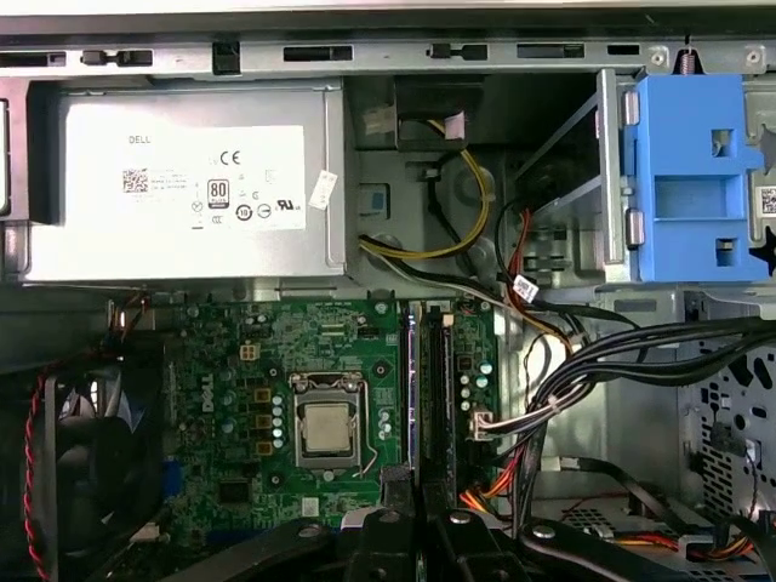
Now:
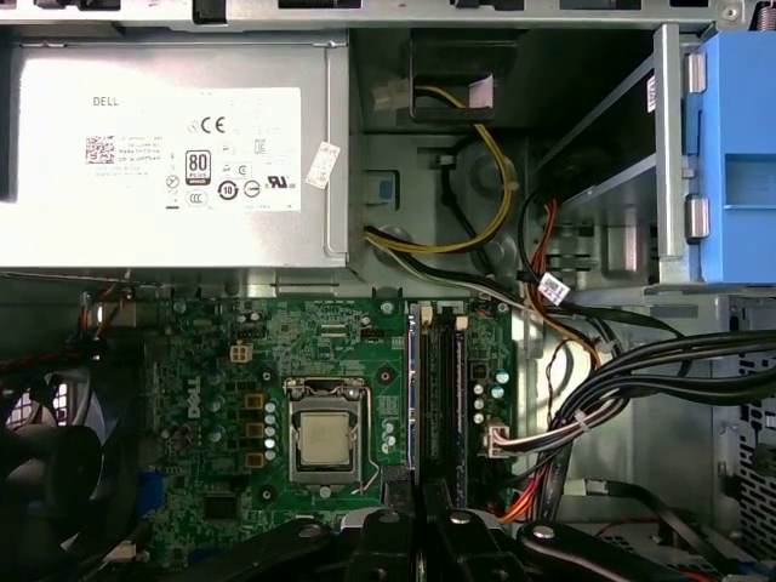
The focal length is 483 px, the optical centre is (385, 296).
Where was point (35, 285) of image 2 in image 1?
[72, 295]
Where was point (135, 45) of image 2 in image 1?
[163, 92]
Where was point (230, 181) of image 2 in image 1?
[246, 204]
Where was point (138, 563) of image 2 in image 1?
[161, 543]
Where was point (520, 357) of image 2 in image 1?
[502, 349]
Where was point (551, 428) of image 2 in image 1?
[528, 411]
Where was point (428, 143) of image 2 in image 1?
[415, 158]
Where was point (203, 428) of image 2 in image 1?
[216, 421]
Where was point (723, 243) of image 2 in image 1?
[654, 249]
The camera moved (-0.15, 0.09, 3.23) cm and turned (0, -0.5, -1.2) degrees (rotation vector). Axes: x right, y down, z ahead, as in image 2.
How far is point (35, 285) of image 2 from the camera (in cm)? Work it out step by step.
Same point in image 1: (72, 295)
Lens distortion: small
Without the rotation = (72, 295) rotated by (0, 0.5, 1.2) degrees = (78, 289)
Parallax in x = 78 - 35 = 43 px
Pixels from centre = 78 - 385 = -307 px
Depth = (focal length × move right - pixels from centre × move ahead) / parallax = (483 × (-0.15) - (-307) × 3.23) / 43 = (-72.45 - (-991.61)) / 43 = 919.16 / 43 = 21.4 cm
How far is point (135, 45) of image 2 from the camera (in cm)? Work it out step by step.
Same point in image 1: (163, 92)
Lens distortion: small
Without the rotation = (163, 92) rotated by (0, 0.5, 1.2) degrees = (172, 88)
Parallax in y = 88 - 45 = 43 px
Pixels from centre = 88 - 296 = -208 px
Depth = (focal length × move down - pixels from centre × move ahead) / parallax = (483 × 0.09 - (-208) × 3.23) / 43 = (43.47 - (-671.84)) / 43 = 715.31 / 43 = 16.6 cm
